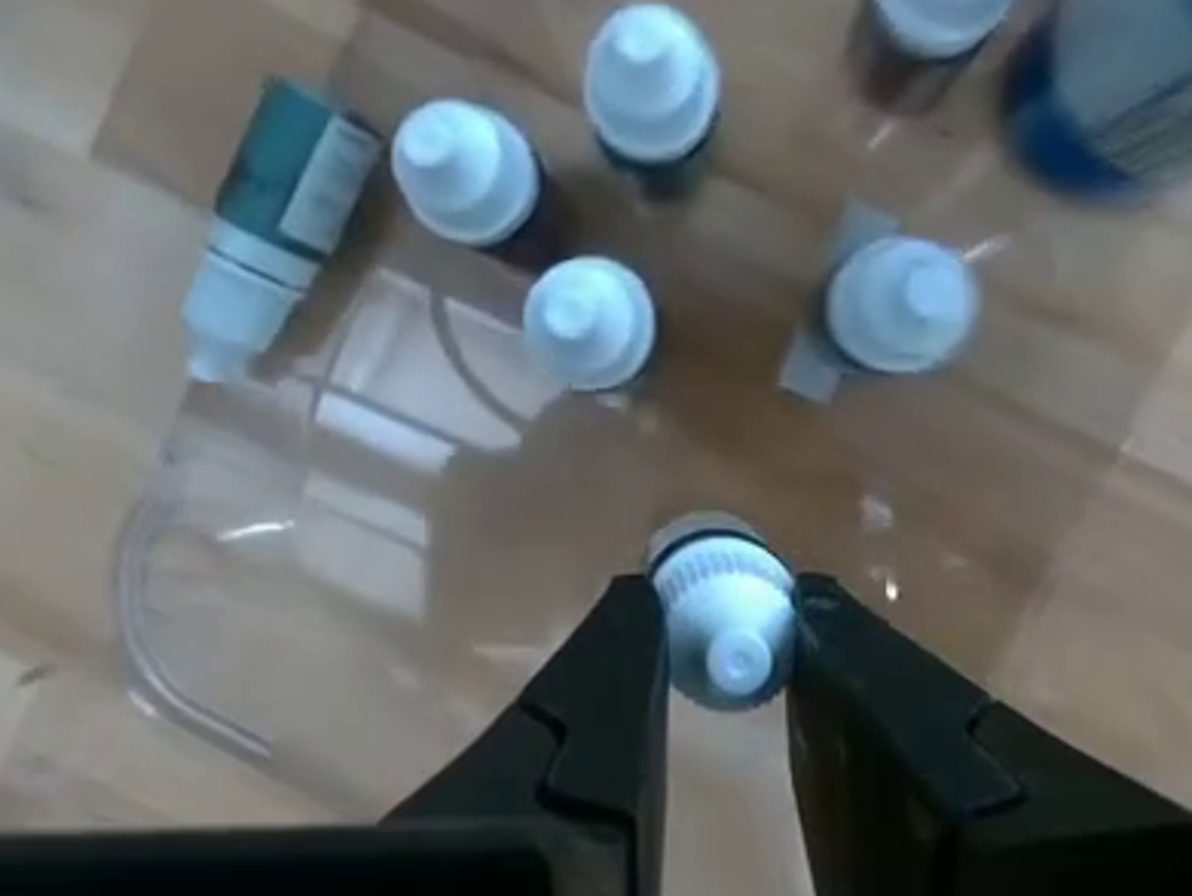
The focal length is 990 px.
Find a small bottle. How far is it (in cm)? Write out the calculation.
Pixel: (652, 90)
Endpoints: (585, 102), (716, 102)
Apparent span = 716 − 585 = 131 px
Physical span ≈ 1.7 cm
Distance from the camera = focal length × physical span / apparent span = 990 × 1.7 / 131 = 12.8 cm
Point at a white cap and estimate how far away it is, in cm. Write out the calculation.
Pixel: (459, 151)
Endpoints: (409, 116), (517, 224)
Apparent span = √((517 − 409)² + (224 − 116)²) = 153 px
Physical span ≈ 2.0 cm
Distance from the camera = focal length × physical span / apparent span = 990 × 2.0 / 153 = 12.9 cm
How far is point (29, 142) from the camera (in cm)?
17.5
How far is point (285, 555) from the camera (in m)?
0.175
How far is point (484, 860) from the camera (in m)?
0.035
